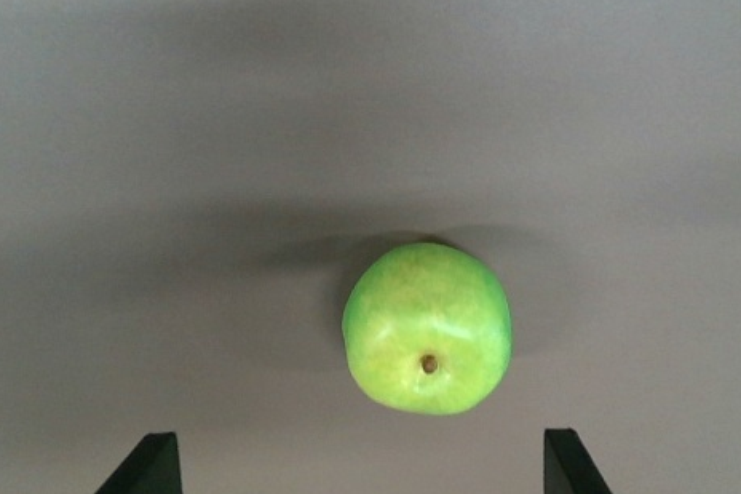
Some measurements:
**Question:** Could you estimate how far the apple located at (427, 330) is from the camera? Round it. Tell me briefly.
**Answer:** Around 11 inches.

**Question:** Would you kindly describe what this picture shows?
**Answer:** A single green apple rests on a plain grey surface, with two dark gripper tips visible at the bottom edge.

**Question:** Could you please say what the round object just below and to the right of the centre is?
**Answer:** A green apple

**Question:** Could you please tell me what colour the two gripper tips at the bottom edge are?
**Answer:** The gripper tips are black.

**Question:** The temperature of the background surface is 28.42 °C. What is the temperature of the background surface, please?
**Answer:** The temperature of the background surface is 28.42 °C.

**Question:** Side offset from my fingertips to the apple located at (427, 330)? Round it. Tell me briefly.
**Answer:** Probably 1 inch to the right.

